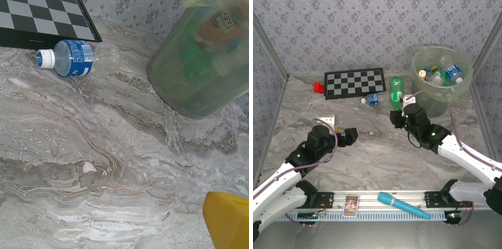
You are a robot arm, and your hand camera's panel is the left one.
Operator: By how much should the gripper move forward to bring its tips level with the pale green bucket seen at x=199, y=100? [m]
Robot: The pale green bucket seen at x=199, y=100: 0.365 metres.
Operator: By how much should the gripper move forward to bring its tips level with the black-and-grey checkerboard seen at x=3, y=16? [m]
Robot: The black-and-grey checkerboard seen at x=3, y=16: 0.324 metres.
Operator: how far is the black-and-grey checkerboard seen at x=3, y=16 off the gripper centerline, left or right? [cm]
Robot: That's 16.1 centimetres to the left.
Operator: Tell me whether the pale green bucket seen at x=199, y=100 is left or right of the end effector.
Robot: It's right for the pale green bucket seen at x=199, y=100.
